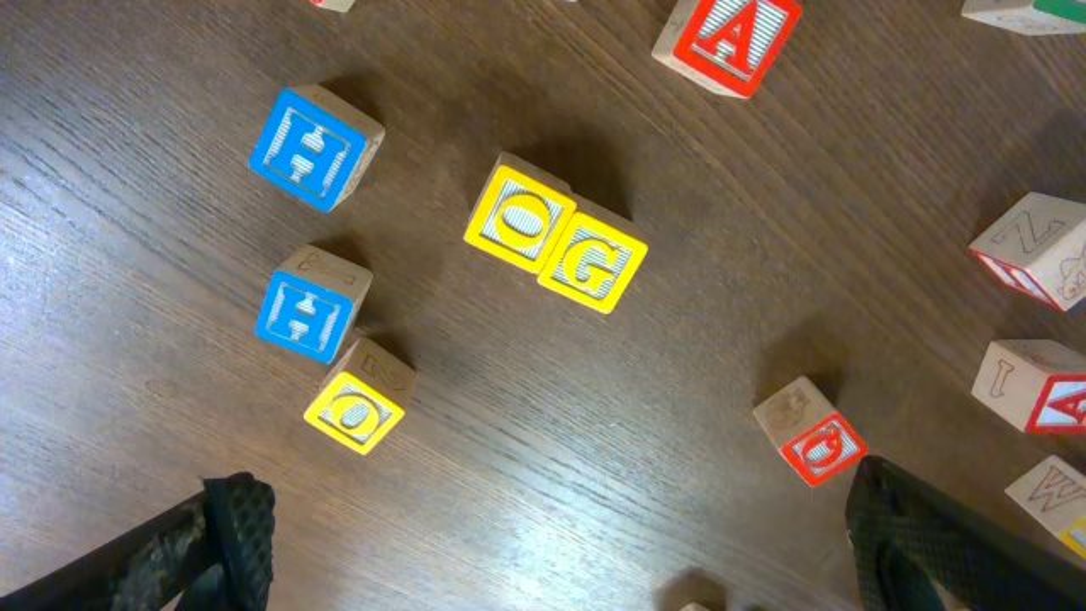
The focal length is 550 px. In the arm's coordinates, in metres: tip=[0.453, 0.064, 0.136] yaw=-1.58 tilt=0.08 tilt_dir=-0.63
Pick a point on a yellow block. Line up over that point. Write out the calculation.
Yellow block: pixel (598, 257)
Where the gripper would land: (527, 277)
Error right in the picture ≈ 0.026 m
Error up in the picture ≈ 0.008 m
Picture right, in the arm's axes = (cos(yaw), sin(yaw)) = (cos(-1.58), sin(-1.58)) = (-0.009, -1.000)
Picture up, in the arm's axes = (-sin(yaw), cos(yaw)) = (1.000, -0.009)
Move = error right × picture right + error up × picture up = 0.026 × (-0.009, -1.000) + 0.008 × (1.000, -0.009) = (0.008, -0.026) m
Target = tip + move = (0.453, 0.064) + (0.008, -0.026) = (0.461, 0.038) m
Distance to move = √(0.008² + (-0.026)²) = 0.027 m
Lined up before the move (within 0.02 m)? 0.027 ≥ 0.02, so no
